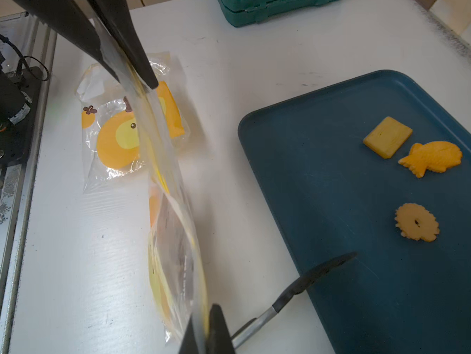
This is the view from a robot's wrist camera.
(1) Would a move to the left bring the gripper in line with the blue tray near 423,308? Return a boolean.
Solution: false
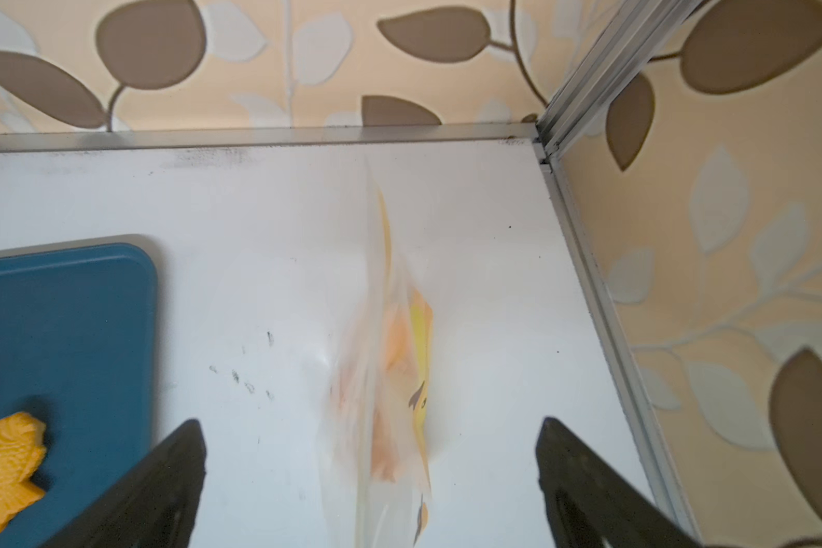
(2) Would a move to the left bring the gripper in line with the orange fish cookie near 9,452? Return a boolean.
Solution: true
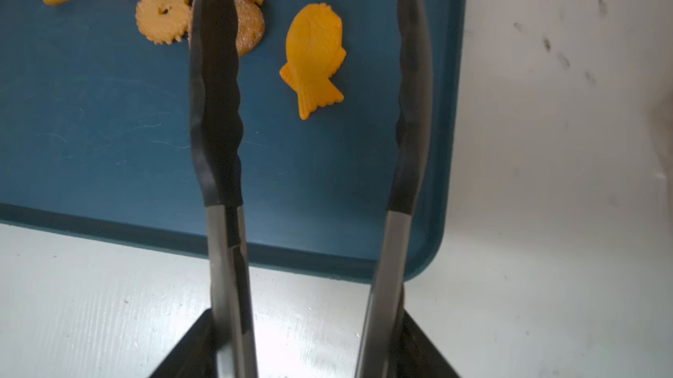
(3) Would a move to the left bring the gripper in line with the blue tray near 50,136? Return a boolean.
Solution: true
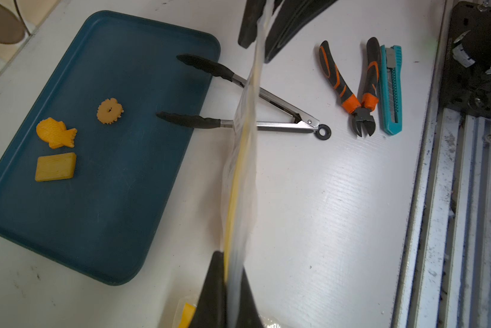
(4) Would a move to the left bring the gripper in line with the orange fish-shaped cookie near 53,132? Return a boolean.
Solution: true
